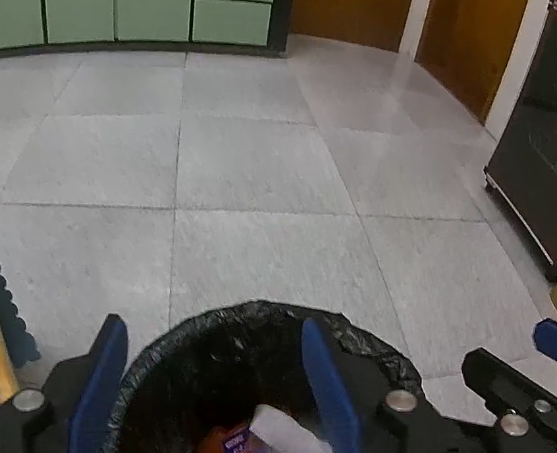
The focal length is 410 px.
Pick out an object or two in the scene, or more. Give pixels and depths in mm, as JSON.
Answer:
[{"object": "black-lined trash bin", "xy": [279, 356], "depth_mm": 472}]

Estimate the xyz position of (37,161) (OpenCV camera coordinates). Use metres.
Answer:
(-0.711, -0.197, 1.045)

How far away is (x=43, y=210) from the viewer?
90.6cm

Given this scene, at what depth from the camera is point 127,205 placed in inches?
38.38

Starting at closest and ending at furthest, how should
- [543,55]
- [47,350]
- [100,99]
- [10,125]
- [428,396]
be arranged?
[47,350] → [428,396] → [543,55] → [10,125] → [100,99]

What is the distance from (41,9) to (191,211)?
1455 mm

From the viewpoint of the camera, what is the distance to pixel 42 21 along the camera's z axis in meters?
1.553

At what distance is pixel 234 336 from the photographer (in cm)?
43.8

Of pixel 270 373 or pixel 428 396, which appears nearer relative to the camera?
pixel 270 373

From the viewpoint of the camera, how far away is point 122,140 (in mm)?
1184

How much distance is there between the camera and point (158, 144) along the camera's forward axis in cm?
119.7

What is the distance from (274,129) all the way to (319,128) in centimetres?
17.8

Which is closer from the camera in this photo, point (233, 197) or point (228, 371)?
point (228, 371)

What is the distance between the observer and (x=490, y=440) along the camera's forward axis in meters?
0.073

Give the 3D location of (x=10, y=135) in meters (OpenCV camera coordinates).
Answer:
(-0.888, -0.310, 1.119)

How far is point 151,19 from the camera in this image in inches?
66.51

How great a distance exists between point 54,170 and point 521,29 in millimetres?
2041

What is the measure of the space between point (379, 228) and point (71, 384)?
1.066 m
